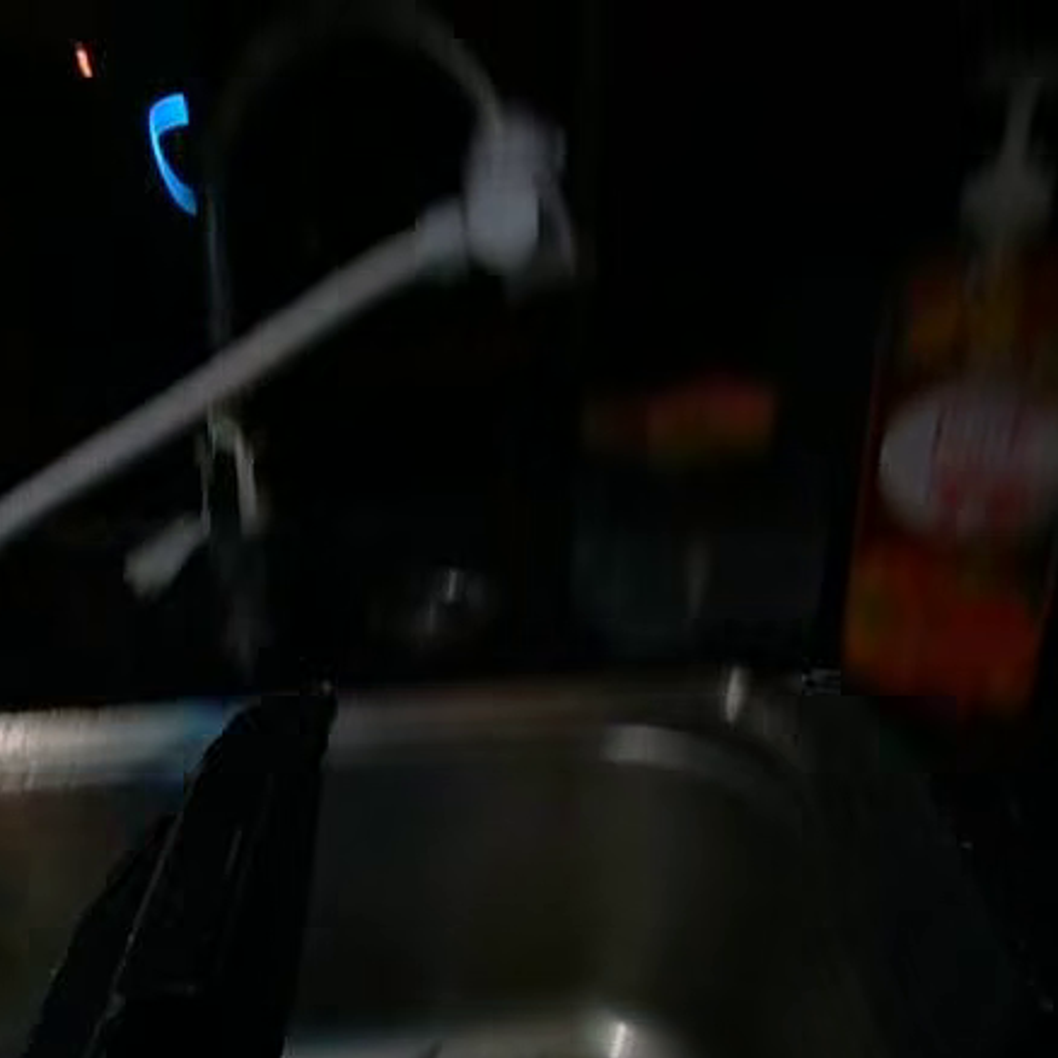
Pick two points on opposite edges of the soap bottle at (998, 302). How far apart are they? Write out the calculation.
Real span ≈ 27.1 cm
Opposite edges: (922, 696), (1043, 72)
Apparent span = sqrt((1043 - 922)^2 + (696 - 72)^2) = 636 px
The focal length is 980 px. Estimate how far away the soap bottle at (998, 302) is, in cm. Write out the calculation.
Distance = focal length * real span / apparent span = 980 * 27.1 / 636 = 41.8 cm
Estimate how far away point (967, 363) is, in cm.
41.2
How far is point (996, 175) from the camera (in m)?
0.411
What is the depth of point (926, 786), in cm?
7.9
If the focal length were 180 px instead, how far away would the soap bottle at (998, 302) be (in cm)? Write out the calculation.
Distance = focal length * real span / apparent span = 180 * 27.1 / 636 = 7.7 cm
